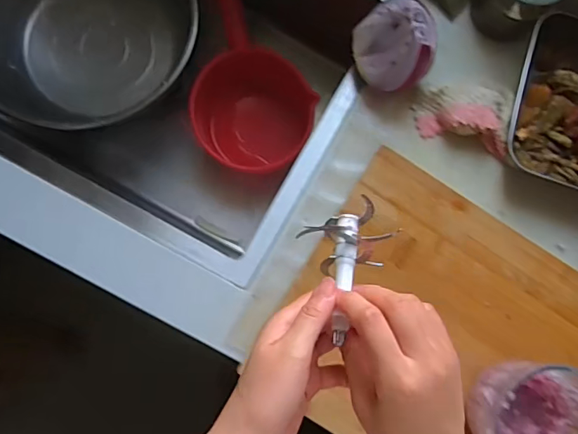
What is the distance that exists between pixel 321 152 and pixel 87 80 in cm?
42.6

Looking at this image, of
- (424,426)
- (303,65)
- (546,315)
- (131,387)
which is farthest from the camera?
(131,387)

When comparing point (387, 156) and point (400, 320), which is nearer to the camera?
point (400, 320)

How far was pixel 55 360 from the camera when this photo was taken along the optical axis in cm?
136.0

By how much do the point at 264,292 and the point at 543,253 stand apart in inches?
12.93

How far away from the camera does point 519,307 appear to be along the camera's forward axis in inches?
21.01

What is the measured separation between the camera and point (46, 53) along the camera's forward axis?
2.589 feet

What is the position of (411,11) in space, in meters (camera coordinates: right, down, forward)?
(0.129, -0.210, 0.507)

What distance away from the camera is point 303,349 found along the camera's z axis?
30.4cm

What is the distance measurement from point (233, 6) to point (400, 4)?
292 millimetres

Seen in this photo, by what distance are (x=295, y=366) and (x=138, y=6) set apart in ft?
2.176

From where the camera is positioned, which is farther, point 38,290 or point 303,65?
point 38,290

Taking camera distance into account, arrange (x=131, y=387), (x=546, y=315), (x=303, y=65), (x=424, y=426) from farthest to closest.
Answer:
1. (x=131, y=387)
2. (x=303, y=65)
3. (x=546, y=315)
4. (x=424, y=426)

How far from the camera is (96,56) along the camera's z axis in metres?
0.797

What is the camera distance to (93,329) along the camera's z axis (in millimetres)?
1394

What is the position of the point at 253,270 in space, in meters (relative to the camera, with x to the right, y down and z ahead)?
(-0.036, 0.061, 0.561)

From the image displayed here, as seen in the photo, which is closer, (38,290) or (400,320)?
(400,320)

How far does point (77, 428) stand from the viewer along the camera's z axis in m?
1.393

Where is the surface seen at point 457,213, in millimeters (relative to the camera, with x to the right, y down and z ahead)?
(195, -3, 547)

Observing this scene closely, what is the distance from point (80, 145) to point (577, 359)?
727 millimetres

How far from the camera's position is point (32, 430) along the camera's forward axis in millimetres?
1343

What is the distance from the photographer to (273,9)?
81.9cm

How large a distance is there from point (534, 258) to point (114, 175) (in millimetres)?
604
